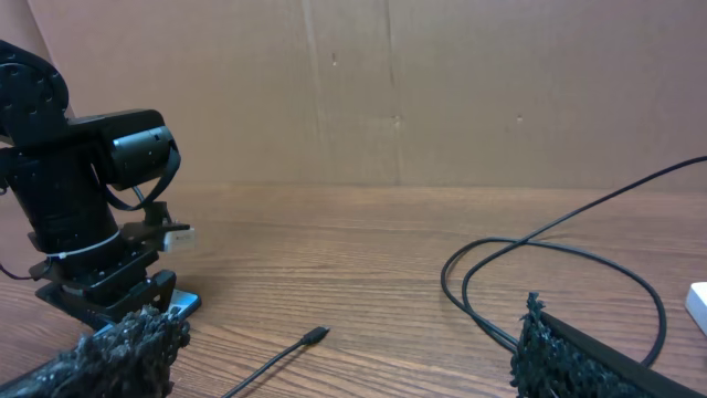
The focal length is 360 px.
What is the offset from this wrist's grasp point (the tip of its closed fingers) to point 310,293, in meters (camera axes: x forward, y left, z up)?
(0.318, 0.045, -0.076)

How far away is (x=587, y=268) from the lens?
1.271ft

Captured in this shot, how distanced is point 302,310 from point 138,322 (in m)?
0.324

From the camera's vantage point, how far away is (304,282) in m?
0.432

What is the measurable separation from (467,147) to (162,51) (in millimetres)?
631

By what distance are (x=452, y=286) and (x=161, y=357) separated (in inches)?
13.64

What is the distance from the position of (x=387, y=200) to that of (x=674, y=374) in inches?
16.01

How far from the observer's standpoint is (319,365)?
0.320 meters

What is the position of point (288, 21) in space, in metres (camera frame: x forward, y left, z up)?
(0.613, 0.106, 0.302)

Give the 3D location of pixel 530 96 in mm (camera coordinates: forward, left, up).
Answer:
(531, -269, 150)

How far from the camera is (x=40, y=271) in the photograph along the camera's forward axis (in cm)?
33.1

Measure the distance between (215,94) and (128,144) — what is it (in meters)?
0.440

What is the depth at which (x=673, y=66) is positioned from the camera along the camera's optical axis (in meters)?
0.461

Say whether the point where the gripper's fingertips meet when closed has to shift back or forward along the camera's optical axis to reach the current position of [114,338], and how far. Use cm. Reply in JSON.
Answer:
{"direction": "back", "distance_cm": 2.2}

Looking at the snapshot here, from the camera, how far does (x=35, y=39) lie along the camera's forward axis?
0.825 meters

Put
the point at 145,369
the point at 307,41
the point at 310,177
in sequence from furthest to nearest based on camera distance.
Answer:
the point at 310,177 > the point at 307,41 > the point at 145,369

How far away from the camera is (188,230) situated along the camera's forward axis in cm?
40.9

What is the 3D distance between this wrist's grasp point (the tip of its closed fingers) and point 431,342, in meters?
0.262

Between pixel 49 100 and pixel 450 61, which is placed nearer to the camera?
pixel 49 100

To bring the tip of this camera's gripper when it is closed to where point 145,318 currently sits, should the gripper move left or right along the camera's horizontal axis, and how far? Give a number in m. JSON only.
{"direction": "left", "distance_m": 0.047}

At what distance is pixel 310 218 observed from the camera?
1.923 ft

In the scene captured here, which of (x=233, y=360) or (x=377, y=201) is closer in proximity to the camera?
(x=233, y=360)

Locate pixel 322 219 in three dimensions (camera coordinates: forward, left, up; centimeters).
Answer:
(57.7, 4.5, -3.5)

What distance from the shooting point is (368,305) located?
38.1 cm

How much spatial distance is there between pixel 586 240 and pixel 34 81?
1.851ft

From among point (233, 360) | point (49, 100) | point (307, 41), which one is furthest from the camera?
point (307, 41)

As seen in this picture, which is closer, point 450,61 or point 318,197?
point 450,61
